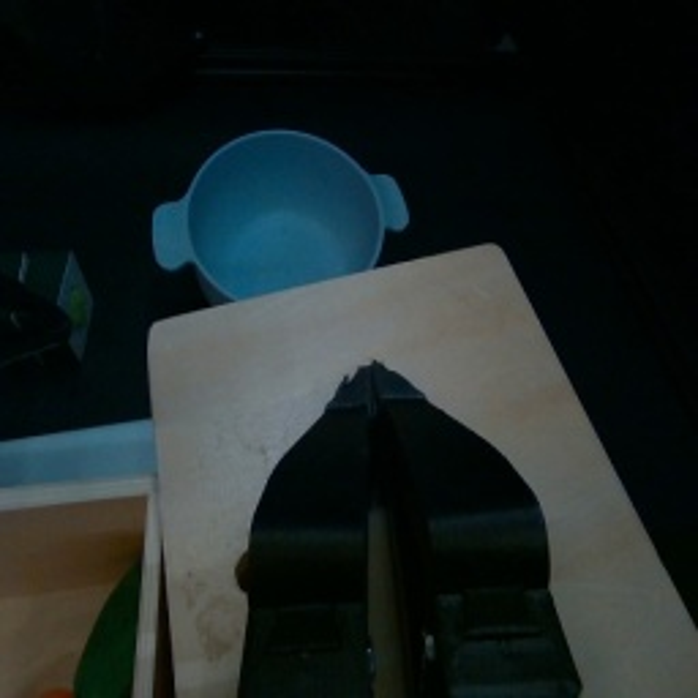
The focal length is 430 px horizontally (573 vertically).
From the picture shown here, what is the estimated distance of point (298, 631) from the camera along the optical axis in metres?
0.069

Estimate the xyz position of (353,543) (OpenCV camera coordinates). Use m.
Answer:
(0.001, 0.024, 0.071)

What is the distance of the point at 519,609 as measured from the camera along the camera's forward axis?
7.0 cm

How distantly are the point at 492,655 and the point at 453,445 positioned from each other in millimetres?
35

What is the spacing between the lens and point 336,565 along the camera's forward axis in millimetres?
70

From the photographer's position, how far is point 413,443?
0.097m

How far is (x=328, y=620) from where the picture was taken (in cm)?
7.0

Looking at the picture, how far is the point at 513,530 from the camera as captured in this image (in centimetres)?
7.1

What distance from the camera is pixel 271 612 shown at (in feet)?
0.231

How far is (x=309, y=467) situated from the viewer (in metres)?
0.089

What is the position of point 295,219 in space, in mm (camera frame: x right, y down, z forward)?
(-41, -76, 331)

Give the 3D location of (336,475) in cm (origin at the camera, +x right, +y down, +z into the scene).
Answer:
(-0.2, 1.9, 8.6)

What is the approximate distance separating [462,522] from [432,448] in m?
0.022

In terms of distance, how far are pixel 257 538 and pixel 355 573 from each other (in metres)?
0.017

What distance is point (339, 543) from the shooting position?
71 millimetres
